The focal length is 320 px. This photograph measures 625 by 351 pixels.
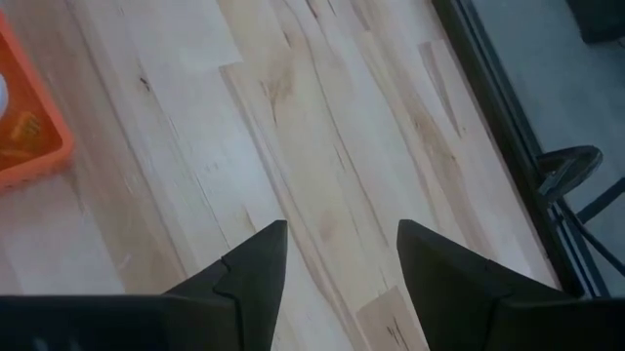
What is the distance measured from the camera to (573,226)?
1.072 feet

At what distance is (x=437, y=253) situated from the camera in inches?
3.07

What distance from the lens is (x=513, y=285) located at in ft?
0.20

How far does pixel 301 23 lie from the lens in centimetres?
27.4

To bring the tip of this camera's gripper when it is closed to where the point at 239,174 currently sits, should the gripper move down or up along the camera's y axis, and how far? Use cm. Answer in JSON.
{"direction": "up", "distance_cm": 2.1}

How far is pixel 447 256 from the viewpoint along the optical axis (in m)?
0.08

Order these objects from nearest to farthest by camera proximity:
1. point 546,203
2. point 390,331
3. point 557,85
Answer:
1. point 390,331
2. point 546,203
3. point 557,85

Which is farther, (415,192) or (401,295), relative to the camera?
(415,192)

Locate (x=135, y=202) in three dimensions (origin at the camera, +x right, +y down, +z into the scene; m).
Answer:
(-0.115, 0.016, 0.203)

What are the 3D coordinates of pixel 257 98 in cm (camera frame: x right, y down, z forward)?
(-4.4, -6.1, 24.7)

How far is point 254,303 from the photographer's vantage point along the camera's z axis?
67mm

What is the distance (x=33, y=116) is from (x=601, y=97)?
265.2cm

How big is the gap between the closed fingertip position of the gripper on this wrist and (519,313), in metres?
0.06

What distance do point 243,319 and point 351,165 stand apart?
0.21 meters

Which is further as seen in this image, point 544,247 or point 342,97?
point 544,247

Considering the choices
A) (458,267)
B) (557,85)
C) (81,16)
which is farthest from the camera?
(557,85)

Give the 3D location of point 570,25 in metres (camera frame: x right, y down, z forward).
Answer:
(1.604, -0.946, 1.956)

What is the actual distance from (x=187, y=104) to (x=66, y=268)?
0.13m

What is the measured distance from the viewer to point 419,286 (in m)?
0.09

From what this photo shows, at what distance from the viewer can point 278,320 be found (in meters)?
0.22

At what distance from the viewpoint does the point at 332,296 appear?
0.24 meters

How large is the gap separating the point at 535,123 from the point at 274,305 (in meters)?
2.00

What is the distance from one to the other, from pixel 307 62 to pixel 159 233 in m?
0.18

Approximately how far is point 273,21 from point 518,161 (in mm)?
279

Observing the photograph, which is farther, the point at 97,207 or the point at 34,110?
the point at 97,207

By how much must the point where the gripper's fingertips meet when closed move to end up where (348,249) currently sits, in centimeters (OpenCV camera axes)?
(1.7, 3.9, 14.2)

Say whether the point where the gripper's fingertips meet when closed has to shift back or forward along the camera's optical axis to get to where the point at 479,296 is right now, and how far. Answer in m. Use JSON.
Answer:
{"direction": "back", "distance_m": 0.047}
